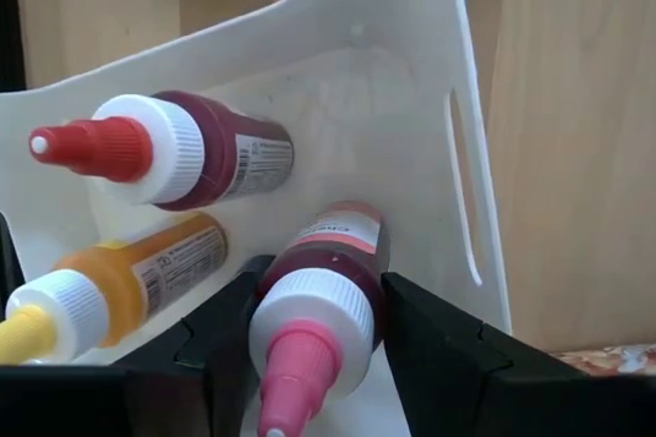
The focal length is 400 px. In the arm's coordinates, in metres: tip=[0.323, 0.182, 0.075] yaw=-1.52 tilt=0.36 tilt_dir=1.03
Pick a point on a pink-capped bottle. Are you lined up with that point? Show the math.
Pink-capped bottle: at (321, 316)
Where the gripper would land: (316, 289)
Error right in the picture ~ 0.007 m
Error up in the picture ~ 0.004 m
Picture right, in the arm's axes = (cos(yaw), sin(yaw)) = (cos(-1.52), sin(-1.52)) = (0.051, -0.999)
Picture up, in the arm's axes = (-sin(yaw), cos(yaw)) = (0.999, 0.051)
Move = error right * picture right + error up * picture up = 0.007 * (0.051, -0.999) + 0.004 * (0.999, 0.051) = (0.004, -0.007) m
New position = tip + move = (0.323, 0.182) + (0.004, -0.007) = (0.327, 0.175) m
Distance to move = sqrt(0.004**2 + (-0.007)**2) = 0.008 m
Lined up (within 0.02 m)? 0.008 < 0.02, so yes
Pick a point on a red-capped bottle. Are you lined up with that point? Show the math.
Red-capped bottle: at (179, 146)
Where the gripper would land: (316, 289)
Error right in the picture ~ -0.030 m
Error up in the picture ~ 0.039 m
Picture right, in the arm's axes = (cos(yaw), sin(yaw)) = (cos(-1.52), sin(-1.52)) = (0.051, -0.999)
Picture up, in the arm's axes = (-sin(yaw), cos(yaw)) = (0.999, 0.051)
Move = error right * picture right + error up * picture up = -0.030 * (0.051, -0.999) + 0.039 * (0.999, 0.051) = (0.037, 0.032) m
New position = tip + move = (0.323, 0.182) + (0.037, 0.032) = (0.360, 0.214) m
Distance to move = sqrt(0.037**2 + 0.032**2) = 0.049 m
Lined up (within 0.02 m)? 0.049 >= 0.02, so no
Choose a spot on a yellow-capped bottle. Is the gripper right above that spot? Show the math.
Yellow-capped bottle: at (94, 296)
Where the gripper would land: (316, 289)
Error right in the picture ~ -0.067 m
Error up in the picture ~ -0.007 m
Picture right, in the arm's axes = (cos(yaw), sin(yaw)) = (cos(-1.52), sin(-1.52)) = (0.051, -0.999)
Picture up, in the arm's axes = (-sin(yaw), cos(yaw)) = (0.999, 0.051)
Move = error right * picture right + error up * picture up = -0.067 * (0.051, -0.999) + (-0.007) * (0.999, 0.051) = (-0.010, 0.067) m
New position = tip + move = (0.323, 0.182) + (-0.010, 0.067) = (0.313, 0.249) m
Distance to move = sqrt((-0.010)**2 + 0.067**2) = 0.068 m
Lined up (within 0.02 m)? 0.068 >= 0.02, so no
